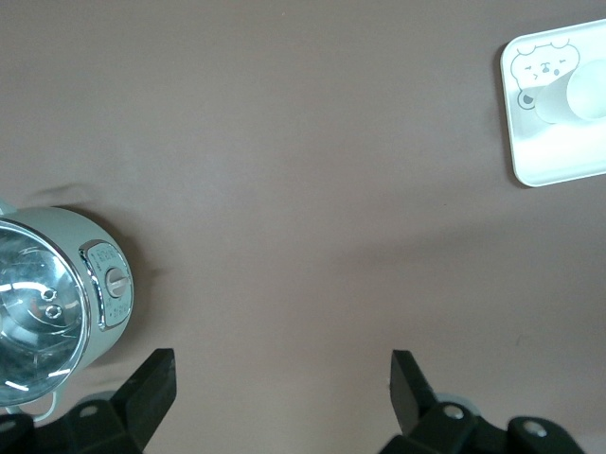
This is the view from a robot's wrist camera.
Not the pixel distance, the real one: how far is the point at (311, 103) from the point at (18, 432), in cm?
about 52.1 cm
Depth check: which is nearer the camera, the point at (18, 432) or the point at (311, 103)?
the point at (18, 432)
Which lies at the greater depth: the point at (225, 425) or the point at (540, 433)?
the point at (225, 425)
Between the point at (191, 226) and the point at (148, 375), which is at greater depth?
the point at (191, 226)
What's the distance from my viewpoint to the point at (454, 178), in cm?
about 56.3 cm
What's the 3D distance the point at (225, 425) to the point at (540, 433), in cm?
about 61.7 cm
